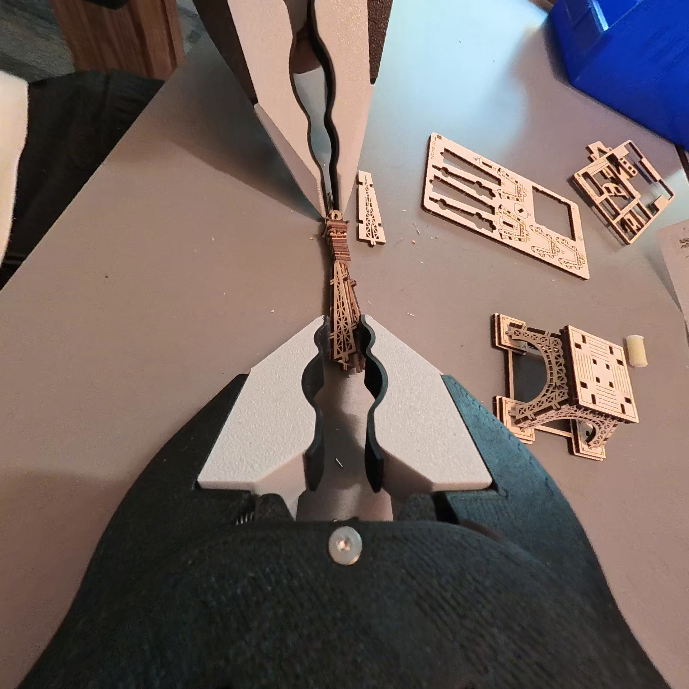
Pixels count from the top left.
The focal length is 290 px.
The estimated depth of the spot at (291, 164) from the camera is 16.1 cm.
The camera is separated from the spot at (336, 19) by 13.3 cm.
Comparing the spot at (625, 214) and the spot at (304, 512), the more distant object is the spot at (625, 214).
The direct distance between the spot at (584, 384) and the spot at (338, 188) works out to 17.6 cm.
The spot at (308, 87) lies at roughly 22.3 cm from the camera.
